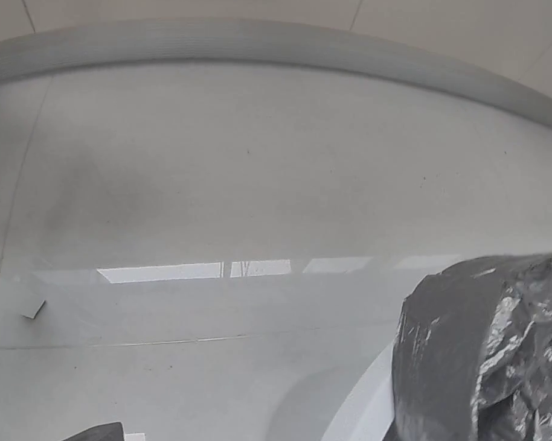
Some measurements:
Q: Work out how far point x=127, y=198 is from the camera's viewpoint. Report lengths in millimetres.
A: 372
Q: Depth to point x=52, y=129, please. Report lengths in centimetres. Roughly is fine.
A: 41
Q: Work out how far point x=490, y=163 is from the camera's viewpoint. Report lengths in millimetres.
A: 554
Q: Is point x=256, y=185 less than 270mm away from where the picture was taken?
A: no
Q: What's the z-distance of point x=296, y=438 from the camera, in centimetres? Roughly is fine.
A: 27
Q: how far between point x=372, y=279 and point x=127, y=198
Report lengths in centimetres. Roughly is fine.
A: 32
